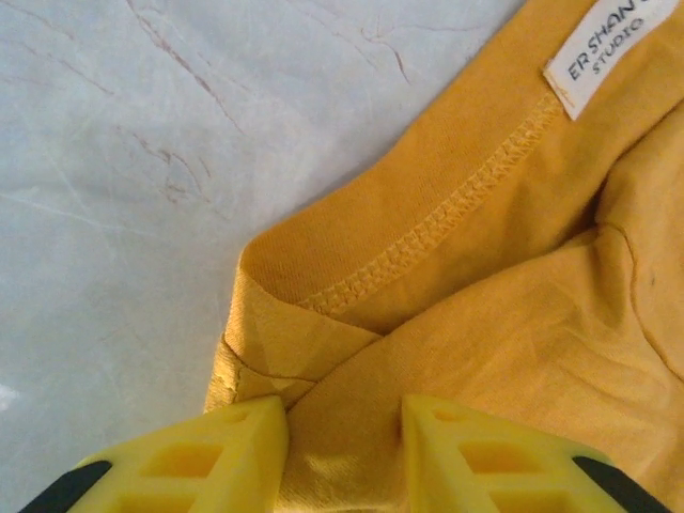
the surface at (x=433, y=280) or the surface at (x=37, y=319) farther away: surface at (x=433, y=280)
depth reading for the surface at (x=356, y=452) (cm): 8.8
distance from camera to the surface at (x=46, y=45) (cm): 6.8
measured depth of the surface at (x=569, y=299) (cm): 10.5
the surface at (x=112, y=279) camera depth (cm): 7.7
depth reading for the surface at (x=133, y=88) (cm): 7.3
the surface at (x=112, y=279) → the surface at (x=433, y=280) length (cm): 6.6
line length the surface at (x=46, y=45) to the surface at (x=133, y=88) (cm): 1.4
